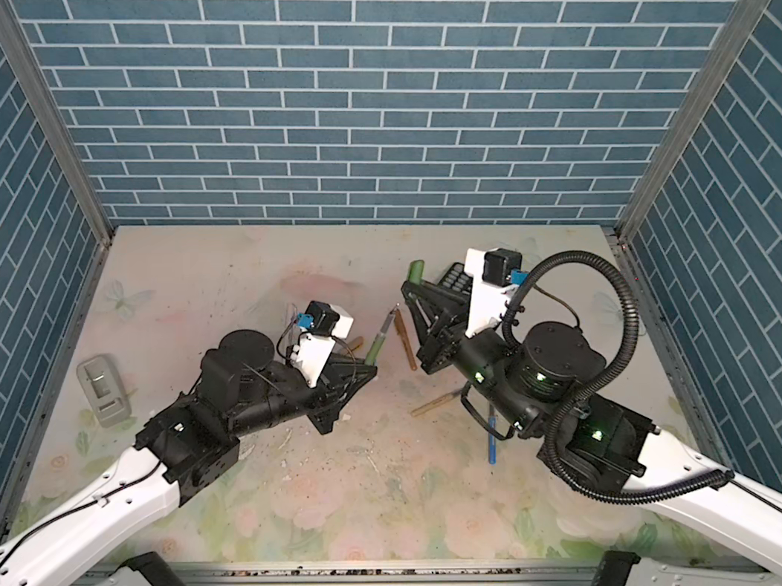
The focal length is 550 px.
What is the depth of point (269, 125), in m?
1.060
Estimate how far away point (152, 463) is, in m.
0.515
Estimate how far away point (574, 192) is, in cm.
119.6
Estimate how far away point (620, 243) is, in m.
1.259
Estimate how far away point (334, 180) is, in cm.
117.0
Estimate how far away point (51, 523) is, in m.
0.461
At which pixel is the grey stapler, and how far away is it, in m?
(99, 376), 0.969 m
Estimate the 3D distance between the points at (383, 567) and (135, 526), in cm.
45.8
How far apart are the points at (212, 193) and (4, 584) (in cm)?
88.1
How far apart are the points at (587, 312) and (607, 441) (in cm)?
66.1
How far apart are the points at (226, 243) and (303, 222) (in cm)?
18.3
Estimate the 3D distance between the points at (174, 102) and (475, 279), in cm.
73.6
